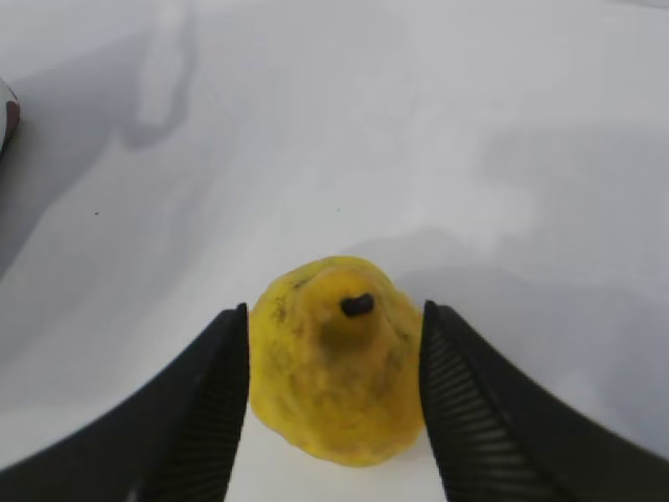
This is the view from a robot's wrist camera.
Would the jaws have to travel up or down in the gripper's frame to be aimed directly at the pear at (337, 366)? Down.
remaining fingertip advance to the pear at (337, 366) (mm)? 19 mm.
